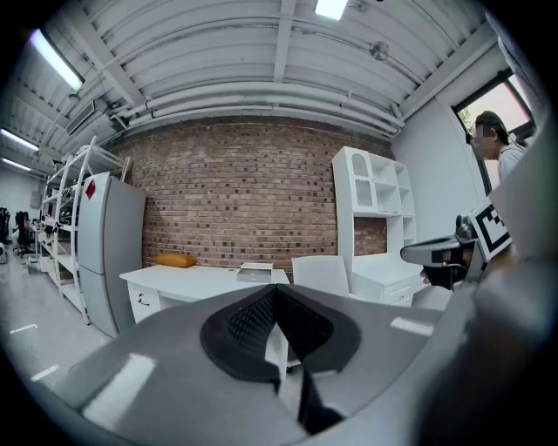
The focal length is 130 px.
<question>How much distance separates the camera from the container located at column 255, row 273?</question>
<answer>The container located at column 255, row 273 appears at a camera distance of 0.91 m.</answer>
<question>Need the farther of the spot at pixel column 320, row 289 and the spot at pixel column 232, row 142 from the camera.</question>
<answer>Of the spot at pixel column 320, row 289 and the spot at pixel column 232, row 142, the one sitting further away is the spot at pixel column 232, row 142.</answer>
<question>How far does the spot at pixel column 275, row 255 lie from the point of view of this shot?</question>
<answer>The distance between the lens and the spot at pixel column 275, row 255 is 1.25 m.</answer>
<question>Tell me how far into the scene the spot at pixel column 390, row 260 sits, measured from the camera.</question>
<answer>The depth of the spot at pixel column 390, row 260 is 1.19 m.</answer>
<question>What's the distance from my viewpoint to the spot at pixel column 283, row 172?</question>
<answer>From the lens, the spot at pixel column 283, row 172 is about 1.35 m away.</answer>
